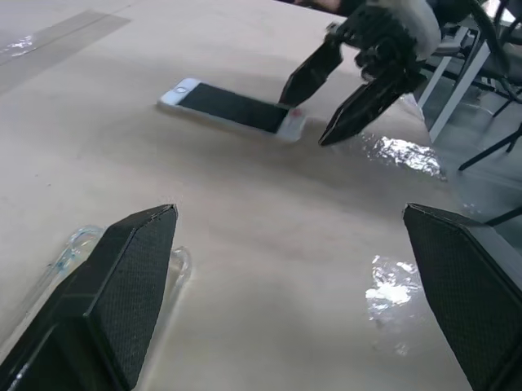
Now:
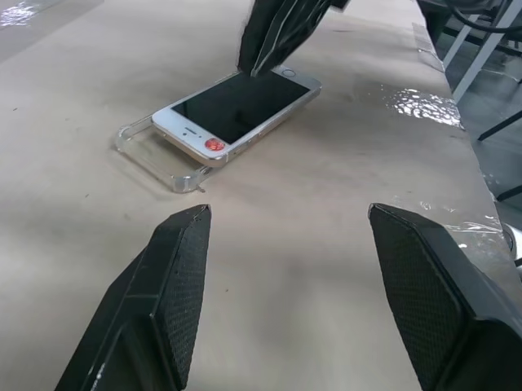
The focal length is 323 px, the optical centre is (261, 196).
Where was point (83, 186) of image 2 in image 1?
[53, 252]
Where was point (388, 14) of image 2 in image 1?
hidden
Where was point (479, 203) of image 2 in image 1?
hidden
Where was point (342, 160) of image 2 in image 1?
[325, 217]
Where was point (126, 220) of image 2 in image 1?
hidden
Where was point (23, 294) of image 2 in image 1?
out of view
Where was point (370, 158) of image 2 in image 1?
[353, 213]
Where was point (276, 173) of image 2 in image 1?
[257, 233]
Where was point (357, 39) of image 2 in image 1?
[339, 86]
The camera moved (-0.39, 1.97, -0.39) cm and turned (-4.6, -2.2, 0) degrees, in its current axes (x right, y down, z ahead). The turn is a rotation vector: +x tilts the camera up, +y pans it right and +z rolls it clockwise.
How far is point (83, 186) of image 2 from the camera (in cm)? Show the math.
In image 1: (53, 252)
Lens distortion: small
With the camera's turn undone = (53, 252) rotated by (4.6, 2.2, 0) degrees = (72, 225)
Shift in y = 225 - 186 = 39 px
Pixels from centre = 225 - 196 = 29 px
Depth = (focal length * move down - pixels from centre * move ahead) / shift = (323 * 1.97 - 29 * (-0.39)) / 39 = (636.31 - (-11.31)) / 39 = 647.62 / 39 = 16.6 cm
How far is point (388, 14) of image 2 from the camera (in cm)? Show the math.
In image 1: hidden, so can't triangulate
Depth by eye ~ 42.0 cm
